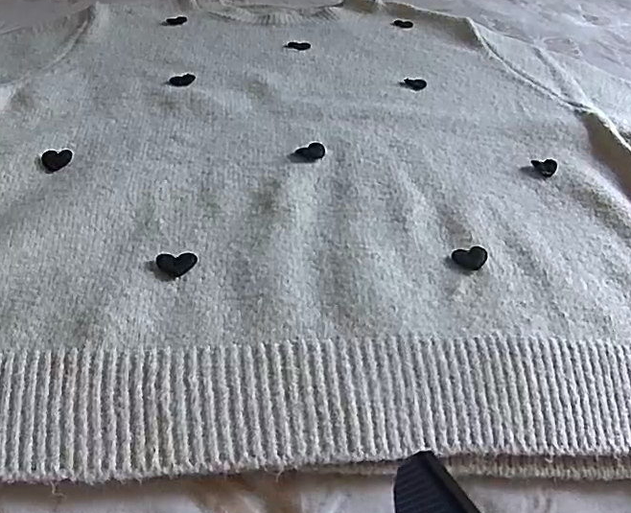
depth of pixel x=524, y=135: 41.3 centimeters
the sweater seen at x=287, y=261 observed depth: 28.7 centimeters
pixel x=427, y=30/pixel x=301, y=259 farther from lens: pixel x=427, y=30
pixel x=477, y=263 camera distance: 29.8 centimeters
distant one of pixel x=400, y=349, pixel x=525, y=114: pixel x=525, y=114
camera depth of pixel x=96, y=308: 24.8 centimeters
